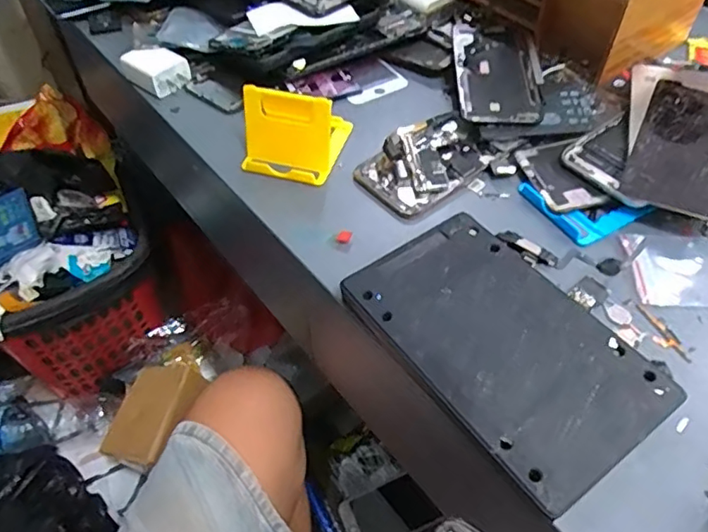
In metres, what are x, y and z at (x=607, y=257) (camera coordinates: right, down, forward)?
(0.175, -0.006, 0.385)

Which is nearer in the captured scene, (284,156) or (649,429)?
(649,429)

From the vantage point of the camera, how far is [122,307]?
0.951 metres

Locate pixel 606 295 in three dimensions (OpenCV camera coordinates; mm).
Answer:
(165, 19, 365)

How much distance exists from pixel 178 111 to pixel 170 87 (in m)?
0.028

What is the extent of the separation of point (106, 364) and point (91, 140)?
1.304 feet

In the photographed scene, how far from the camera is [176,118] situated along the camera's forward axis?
0.503m

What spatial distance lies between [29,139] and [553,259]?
3.135 feet

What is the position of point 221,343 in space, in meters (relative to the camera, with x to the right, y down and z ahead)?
(-0.251, 0.146, 1.060)

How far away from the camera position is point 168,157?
3.294ft

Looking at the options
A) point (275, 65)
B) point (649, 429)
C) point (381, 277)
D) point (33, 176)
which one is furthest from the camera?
point (33, 176)

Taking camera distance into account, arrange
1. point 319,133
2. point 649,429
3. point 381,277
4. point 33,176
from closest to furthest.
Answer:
point 649,429, point 381,277, point 319,133, point 33,176

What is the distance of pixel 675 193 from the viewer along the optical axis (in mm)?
388

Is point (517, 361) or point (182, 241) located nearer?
point (517, 361)

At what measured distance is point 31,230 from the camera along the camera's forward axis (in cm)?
84.1

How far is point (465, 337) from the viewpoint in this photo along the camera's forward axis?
33.2 centimetres

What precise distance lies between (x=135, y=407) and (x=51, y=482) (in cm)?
20.4

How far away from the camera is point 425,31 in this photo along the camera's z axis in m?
0.543

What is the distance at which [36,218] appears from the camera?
89.7cm

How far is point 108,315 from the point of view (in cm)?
93.4

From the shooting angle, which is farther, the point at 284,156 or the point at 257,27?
the point at 257,27

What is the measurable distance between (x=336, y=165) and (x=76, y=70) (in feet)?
2.063

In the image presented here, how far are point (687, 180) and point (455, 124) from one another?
0.181m
